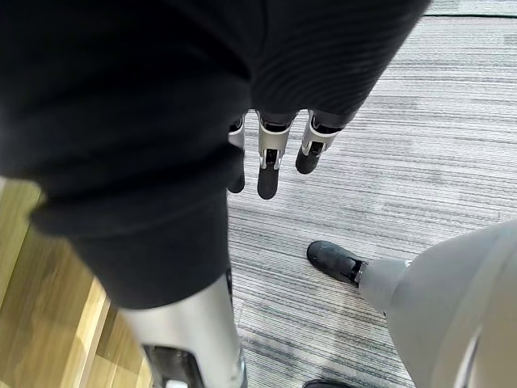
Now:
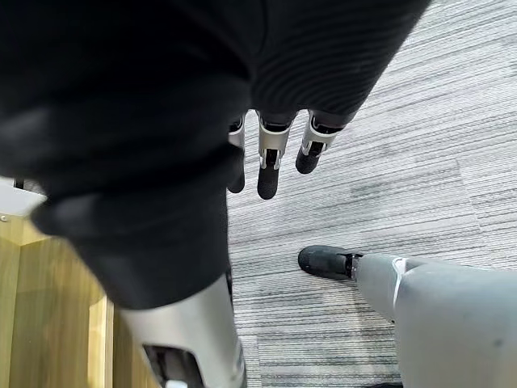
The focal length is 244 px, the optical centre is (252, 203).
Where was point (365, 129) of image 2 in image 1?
[423, 148]
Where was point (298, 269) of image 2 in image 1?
[303, 257]
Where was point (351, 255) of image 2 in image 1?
[361, 262]
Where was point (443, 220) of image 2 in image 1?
hidden
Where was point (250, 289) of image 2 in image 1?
[252, 259]
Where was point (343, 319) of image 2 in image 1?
[329, 316]
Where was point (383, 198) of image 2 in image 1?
[413, 222]
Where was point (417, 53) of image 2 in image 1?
[507, 90]
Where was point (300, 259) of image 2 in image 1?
[309, 249]
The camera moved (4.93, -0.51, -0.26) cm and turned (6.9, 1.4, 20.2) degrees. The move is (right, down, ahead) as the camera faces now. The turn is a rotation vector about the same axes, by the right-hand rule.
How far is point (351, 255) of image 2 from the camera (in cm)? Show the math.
Match in image 1: (361, 262)
Lens distortion: small
With the camera's turn undone = (361, 262) rotated by (-6.9, -1.4, -20.2) degrees = (376, 251)
Disparity in x = 376 - 351 = 25 px
Pixels from centre = 376 - 252 = 124 px
Depth = (focal length * move right - pixels from centre * move ahead) / disparity = (244 * 4.93 - 124 * (-0.26)) / 25 = (1202.92 - (-32.24)) / 25 = 1235.16 / 25 = 49.4 cm
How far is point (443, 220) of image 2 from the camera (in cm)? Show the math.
Match in image 1: hidden, so can't triangulate
Depth ≈ 47.9 cm
